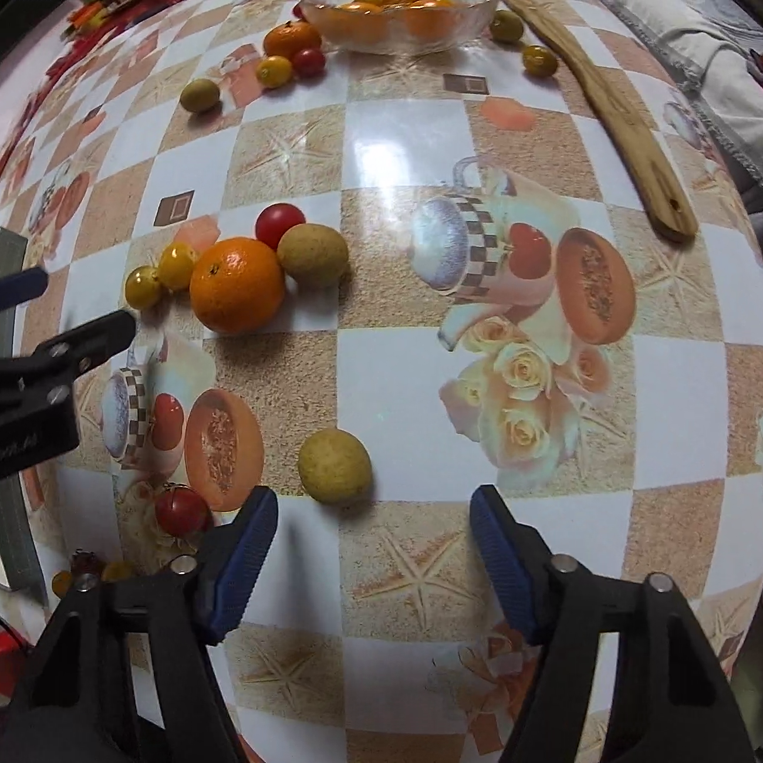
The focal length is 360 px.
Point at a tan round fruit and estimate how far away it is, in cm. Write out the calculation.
Pixel: (334, 465)
Edge pixels: (322, 429), (346, 502)
Apparent span = sqrt((346 - 322)^2 + (502 - 429)^2) = 77 px
Actual span: about 2.6 cm
Distance = focal length * actual span / apparent span = 360 * 2.6 / 77 = 12.2 cm
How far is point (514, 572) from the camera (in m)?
0.074
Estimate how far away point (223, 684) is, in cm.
14.1
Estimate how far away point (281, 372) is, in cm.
14.3
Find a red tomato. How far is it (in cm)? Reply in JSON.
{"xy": [181, 509], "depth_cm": 12.9}
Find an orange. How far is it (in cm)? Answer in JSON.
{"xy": [236, 287], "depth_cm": 11.5}
